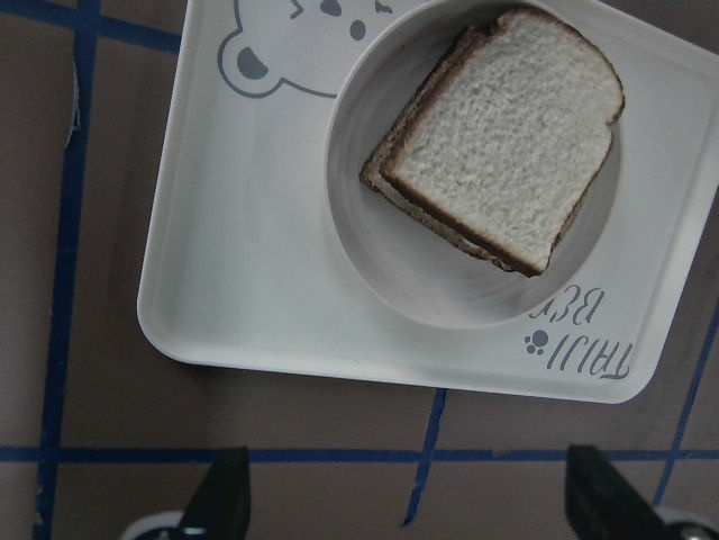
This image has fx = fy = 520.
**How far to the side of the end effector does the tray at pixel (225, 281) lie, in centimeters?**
left 9.4 centimeters

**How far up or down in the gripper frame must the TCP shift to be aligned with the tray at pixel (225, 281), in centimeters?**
up 3.5 centimeters

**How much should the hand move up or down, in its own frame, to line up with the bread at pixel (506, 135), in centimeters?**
up 11.7 centimeters

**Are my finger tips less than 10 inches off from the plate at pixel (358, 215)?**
yes

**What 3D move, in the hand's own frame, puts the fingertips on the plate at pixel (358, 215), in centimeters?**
left 1.6 centimeters, up 7.4 centimeters and forward 16.0 centimeters

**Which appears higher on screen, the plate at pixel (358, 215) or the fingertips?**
the plate at pixel (358, 215)

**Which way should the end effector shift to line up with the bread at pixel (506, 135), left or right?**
right

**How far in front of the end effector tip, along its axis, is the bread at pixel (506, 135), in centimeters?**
about 13.7 centimeters

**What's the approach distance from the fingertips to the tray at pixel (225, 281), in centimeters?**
about 15.0 centimeters

